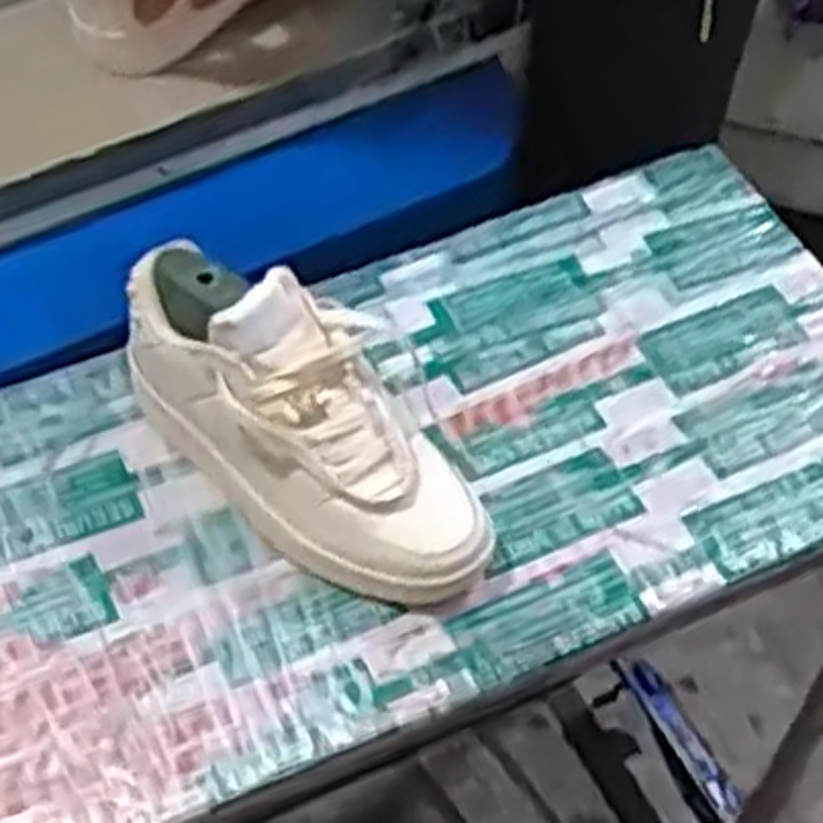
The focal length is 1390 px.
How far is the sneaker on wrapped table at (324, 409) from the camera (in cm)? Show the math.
Opposite edges: (140, 259), (471, 591)
Real size ≈ 27.2 cm
Size in the image = √((471 - 140)² + (591 - 259)²) = 469 px
Depth = focal length × real size / size in the image = 1390 × 27.2 / 469 = 80.6 cm
